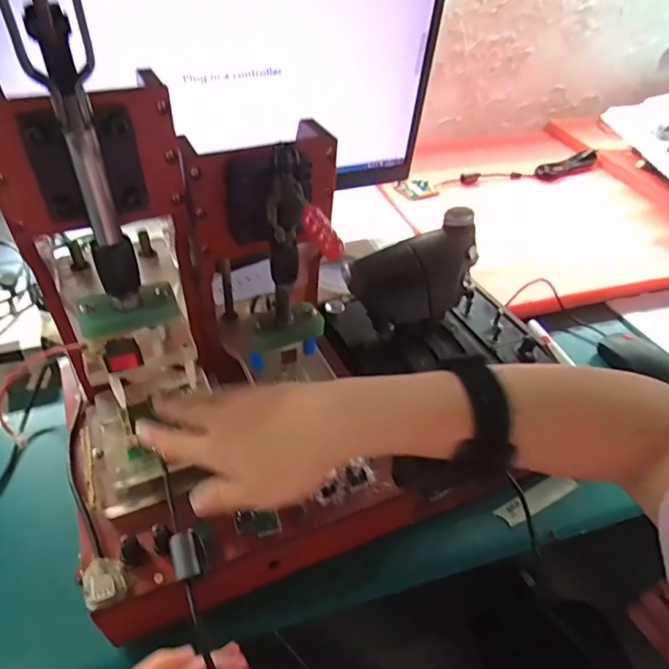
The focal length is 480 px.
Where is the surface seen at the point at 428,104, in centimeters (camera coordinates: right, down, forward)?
(17.0, -42.4, 96.1)

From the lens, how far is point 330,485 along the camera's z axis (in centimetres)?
36.2

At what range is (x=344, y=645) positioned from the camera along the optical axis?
3.111 ft

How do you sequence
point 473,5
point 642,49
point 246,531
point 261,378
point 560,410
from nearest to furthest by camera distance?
1. point 560,410
2. point 246,531
3. point 261,378
4. point 473,5
5. point 642,49

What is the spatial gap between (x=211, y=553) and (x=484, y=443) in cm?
19.6

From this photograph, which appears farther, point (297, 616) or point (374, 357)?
point (374, 357)

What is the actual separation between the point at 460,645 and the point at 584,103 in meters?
1.066

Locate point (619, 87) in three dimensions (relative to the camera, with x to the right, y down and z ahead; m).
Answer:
(0.545, -0.470, 1.024)

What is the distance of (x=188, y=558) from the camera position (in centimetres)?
29.9

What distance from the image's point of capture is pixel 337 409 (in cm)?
28.8

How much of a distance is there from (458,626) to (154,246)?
889 millimetres

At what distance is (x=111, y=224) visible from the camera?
270 mm

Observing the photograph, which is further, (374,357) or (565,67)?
(565,67)

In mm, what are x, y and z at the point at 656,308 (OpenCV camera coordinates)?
(440, -31, 706)

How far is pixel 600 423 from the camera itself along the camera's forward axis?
29.0 cm

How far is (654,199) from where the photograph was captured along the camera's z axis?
83.9cm

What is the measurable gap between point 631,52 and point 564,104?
0.124m

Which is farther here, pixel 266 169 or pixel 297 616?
pixel 297 616

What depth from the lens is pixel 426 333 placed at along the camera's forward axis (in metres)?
0.511

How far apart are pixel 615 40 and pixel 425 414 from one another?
3.453 feet

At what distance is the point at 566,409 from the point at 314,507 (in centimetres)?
18.4

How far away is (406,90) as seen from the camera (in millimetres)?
662

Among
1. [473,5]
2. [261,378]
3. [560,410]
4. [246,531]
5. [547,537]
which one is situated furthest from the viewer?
[473,5]
